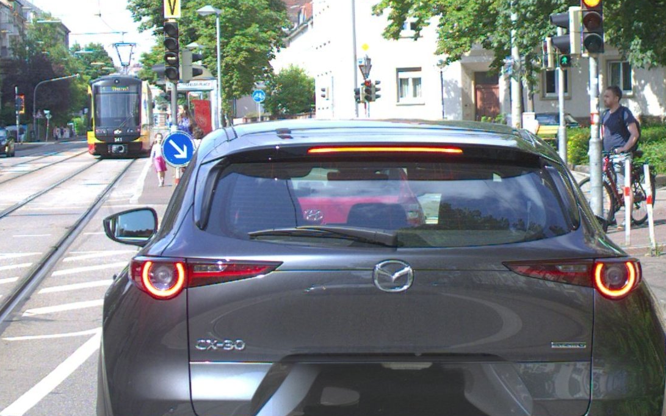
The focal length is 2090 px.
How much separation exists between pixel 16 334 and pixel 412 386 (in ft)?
30.1

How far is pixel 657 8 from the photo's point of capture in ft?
149

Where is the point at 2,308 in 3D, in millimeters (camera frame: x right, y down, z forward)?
(-2660, 803, 16896)

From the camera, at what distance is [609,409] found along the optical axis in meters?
6.10

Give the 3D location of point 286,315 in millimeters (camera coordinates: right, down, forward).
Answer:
(-134, 308, 6048)

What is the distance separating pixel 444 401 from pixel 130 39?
3291 centimetres

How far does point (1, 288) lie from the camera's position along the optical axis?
1885 cm

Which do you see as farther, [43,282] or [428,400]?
[43,282]

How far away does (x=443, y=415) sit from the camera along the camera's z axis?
20.0 ft

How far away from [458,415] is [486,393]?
0.45ft

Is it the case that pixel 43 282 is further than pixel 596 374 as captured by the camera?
Yes

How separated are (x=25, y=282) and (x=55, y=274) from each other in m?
0.71

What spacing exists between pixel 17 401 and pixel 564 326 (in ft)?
19.4

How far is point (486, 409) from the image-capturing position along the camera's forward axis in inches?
243

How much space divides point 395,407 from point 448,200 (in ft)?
7.05

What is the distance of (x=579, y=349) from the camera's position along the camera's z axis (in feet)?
20.0

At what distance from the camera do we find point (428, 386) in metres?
6.15

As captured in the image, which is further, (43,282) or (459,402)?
(43,282)

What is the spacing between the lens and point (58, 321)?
52.2 feet

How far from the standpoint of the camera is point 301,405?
19.9ft

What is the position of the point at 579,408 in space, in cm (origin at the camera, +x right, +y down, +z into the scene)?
(71, 58, 609)
